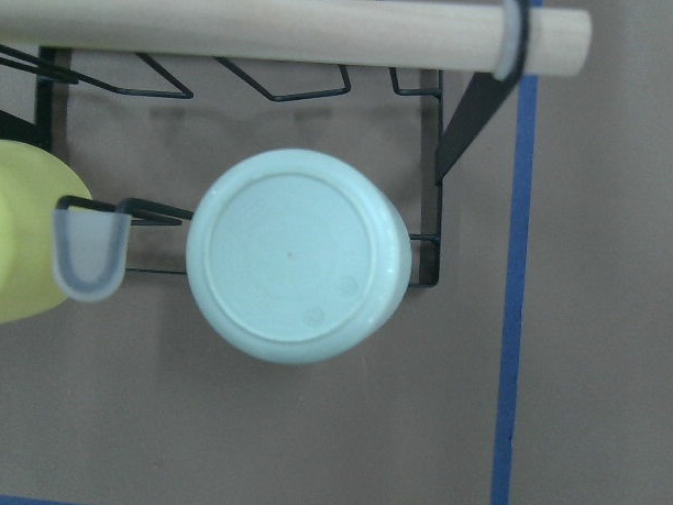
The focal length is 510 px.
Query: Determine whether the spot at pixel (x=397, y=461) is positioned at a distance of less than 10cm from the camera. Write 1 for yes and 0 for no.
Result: 0
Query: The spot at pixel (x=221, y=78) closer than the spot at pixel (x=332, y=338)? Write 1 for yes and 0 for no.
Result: 0
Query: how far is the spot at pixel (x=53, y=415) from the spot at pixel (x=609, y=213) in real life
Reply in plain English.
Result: Straight-line distance, the spot at pixel (x=609, y=213) to the spot at pixel (x=53, y=415): 34.0cm.
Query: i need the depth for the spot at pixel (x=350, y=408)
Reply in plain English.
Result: From the look of it, the spot at pixel (x=350, y=408) is 29.0cm from the camera.
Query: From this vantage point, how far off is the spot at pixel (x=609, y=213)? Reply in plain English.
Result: The scene depth at the spot at pixel (x=609, y=213) is 28.0cm.
